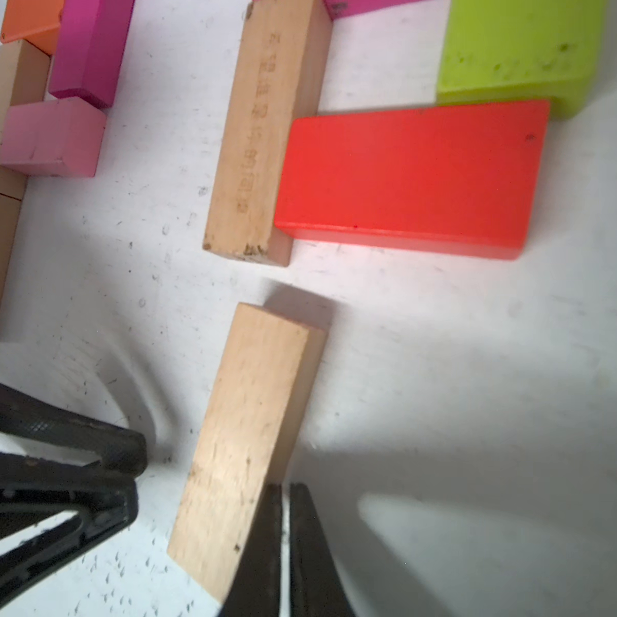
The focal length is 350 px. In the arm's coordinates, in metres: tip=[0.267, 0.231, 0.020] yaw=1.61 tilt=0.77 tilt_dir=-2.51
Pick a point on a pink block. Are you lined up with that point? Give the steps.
Pink block: at (51, 135)
Spot straight below the gripper: (299, 492)
Gap right in the picture: about -0.112 m
Gap up in the picture: about 0.128 m
Picture right, in the arm's axes = (cos(yaw), sin(yaw)) = (cos(1.61), sin(1.61)) = (-0.039, 0.999)
Picture up, in the arm's axes = (-sin(yaw), cos(yaw)) = (-0.999, -0.039)
Move = gap right * picture right + gap up * picture up = -0.112 * (-0.039, 0.999) + 0.128 * (-0.999, -0.039) = (-0.124, -0.117) m
Goal = tip + move = (0.267, 0.231) + (-0.124, -0.117) = (0.143, 0.114) m
Length of the move = sqrt((-0.124)^2 + (-0.117)^2) = 0.170 m
Lined up (within 0.02 m)? 0.170 >= 0.02, so no
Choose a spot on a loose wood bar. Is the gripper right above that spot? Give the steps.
Loose wood bar: at (252, 426)
Spot straight below the gripper: (299, 492)
Gap right in the picture: about -0.006 m
Gap up in the picture: about 0.019 m
Picture right, in the arm's axes = (cos(yaw), sin(yaw)) = (cos(1.61), sin(1.61)) = (-0.039, 0.999)
Picture up, in the arm's axes = (-sin(yaw), cos(yaw)) = (-0.999, -0.039)
Move = gap right * picture right + gap up * picture up = -0.006 * (-0.039, 0.999) + 0.019 * (-0.999, -0.039) = (-0.019, -0.007) m
Goal = tip + move = (0.267, 0.231) + (-0.019, -0.007) = (0.248, 0.224) m
Length of the move = sqrt((-0.019)^2 + (-0.007)^2) = 0.02025 m
Lined up (within 0.02 m)? 0.02025 >= 0.02, so no
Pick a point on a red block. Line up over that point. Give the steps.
Red block: at (413, 176)
Spot straight below the gripper: (299, 492)
Gap right in the picture: about 0.038 m
Gap up in the picture: about 0.077 m
Picture right, in the arm's axes = (cos(yaw), sin(yaw)) = (cos(1.61), sin(1.61)) = (-0.039, 0.999)
Picture up, in the arm's axes = (-sin(yaw), cos(yaw)) = (-0.999, -0.039)
Move = gap right * picture right + gap up * picture up = 0.038 * (-0.039, 0.999) + 0.077 * (-0.999, -0.039) = (-0.078, 0.035) m
Goal = tip + move = (0.267, 0.231) + (-0.078, 0.035) = (0.189, 0.266) m
Length of the move = sqrt((-0.078)^2 + 0.035^2) = 0.085 m
Lined up before moving (within 0.02 m)? 0.085 >= 0.02, so no
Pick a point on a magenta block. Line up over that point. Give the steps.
Magenta block: at (90, 48)
Spot straight below the gripper: (299, 492)
Gap right in the picture: about -0.087 m
Gap up in the picture: about 0.159 m
Picture right, in the arm's axes = (cos(yaw), sin(yaw)) = (cos(1.61), sin(1.61)) = (-0.039, 0.999)
Picture up, in the arm's axes = (-sin(yaw), cos(yaw)) = (-0.999, -0.039)
Move = gap right * picture right + gap up * picture up = -0.087 * (-0.039, 0.999) + 0.159 * (-0.999, -0.039) = (-0.155, -0.093) m
Goal = tip + move = (0.267, 0.231) + (-0.155, -0.093) = (0.112, 0.138) m
Length of the move = sqrt((-0.155)^2 + (-0.093)^2) = 0.181 m
Lined up before moving (within 0.02 m)? 0.181 >= 0.02, so no
